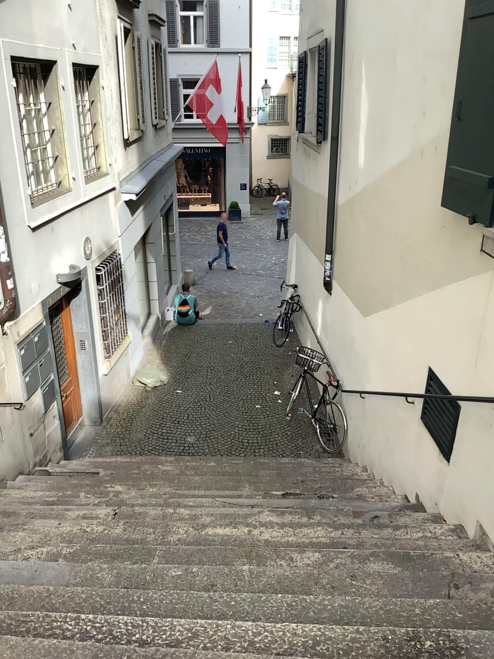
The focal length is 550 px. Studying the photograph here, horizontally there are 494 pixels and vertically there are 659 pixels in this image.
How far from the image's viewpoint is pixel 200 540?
314 centimetres

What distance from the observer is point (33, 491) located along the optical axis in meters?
4.55

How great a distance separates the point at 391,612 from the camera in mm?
2166

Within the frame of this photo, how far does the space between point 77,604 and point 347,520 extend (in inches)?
78.5

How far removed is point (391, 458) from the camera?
482 cm

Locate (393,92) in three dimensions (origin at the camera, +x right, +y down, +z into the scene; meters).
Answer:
(1.13, -1.75, 4.17)

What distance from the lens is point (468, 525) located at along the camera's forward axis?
3375 mm

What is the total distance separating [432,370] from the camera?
3973mm

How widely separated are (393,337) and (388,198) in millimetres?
1172

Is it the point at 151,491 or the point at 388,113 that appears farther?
the point at 151,491

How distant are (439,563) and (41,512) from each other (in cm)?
269

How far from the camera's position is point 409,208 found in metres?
4.28

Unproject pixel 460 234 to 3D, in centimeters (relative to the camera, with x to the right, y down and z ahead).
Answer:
(139, -57, 355)

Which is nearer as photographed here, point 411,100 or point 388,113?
point 411,100

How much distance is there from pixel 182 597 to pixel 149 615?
21 cm

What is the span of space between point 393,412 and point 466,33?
2915mm

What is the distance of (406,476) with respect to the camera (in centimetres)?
451

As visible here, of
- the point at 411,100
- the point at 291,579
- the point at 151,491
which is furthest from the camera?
the point at 151,491

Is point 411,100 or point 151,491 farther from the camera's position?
point 151,491

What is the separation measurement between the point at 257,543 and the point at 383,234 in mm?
2816

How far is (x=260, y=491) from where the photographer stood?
181 inches

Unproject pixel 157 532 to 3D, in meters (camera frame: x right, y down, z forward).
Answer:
(-0.54, 1.28, 3.32)

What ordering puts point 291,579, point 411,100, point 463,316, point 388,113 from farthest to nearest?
point 388,113, point 411,100, point 463,316, point 291,579
